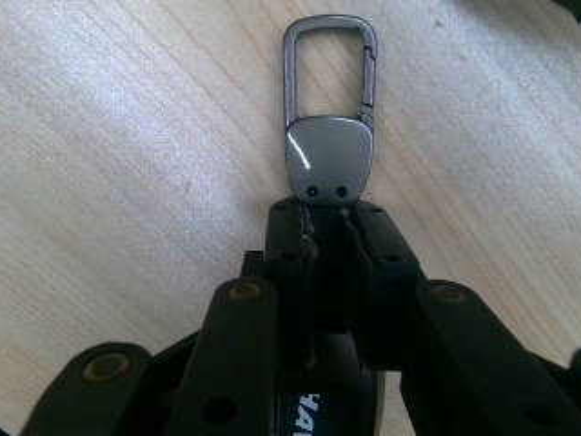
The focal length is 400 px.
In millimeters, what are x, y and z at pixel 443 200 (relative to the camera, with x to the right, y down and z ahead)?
(40, -5, 104)

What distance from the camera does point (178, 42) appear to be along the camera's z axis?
93 mm

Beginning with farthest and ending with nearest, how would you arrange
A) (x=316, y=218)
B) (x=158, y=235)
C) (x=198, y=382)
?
(x=158, y=235), (x=316, y=218), (x=198, y=382)

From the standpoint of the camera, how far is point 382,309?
0.07 m

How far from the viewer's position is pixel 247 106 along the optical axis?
9.7 centimetres

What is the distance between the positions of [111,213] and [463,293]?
88 mm

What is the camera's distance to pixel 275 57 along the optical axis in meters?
0.09

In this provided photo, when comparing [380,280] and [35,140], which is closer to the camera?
[380,280]

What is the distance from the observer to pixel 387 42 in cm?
9.2

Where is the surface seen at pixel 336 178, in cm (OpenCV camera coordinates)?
(1.0, -0.8, 8.3)

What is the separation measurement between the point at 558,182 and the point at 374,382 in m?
0.07

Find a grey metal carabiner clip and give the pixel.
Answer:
(331, 113)

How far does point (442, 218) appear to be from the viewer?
0.10m

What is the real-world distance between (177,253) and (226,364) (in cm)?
5.9

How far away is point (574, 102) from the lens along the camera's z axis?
0.314ft

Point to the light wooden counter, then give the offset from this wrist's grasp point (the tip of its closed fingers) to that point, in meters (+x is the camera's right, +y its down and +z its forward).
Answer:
(69, 164), offset (-0.066, -0.020, -0.010)

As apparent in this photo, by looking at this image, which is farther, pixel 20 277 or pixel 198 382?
pixel 20 277

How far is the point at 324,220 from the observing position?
8.7 cm
